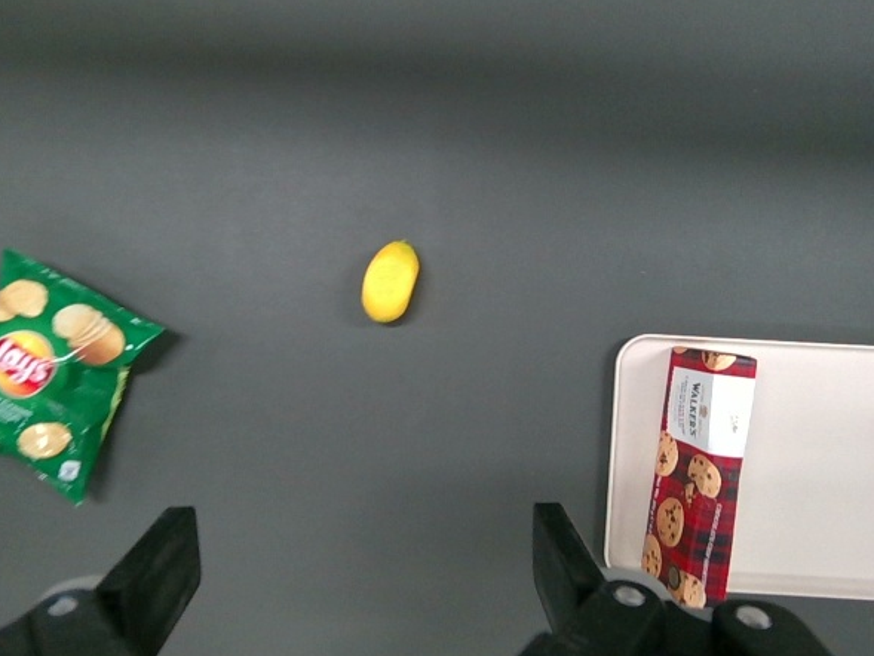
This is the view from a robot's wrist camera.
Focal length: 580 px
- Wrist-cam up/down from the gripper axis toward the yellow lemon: up
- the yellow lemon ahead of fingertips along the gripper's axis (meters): 0.406
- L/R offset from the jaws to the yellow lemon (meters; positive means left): -0.002
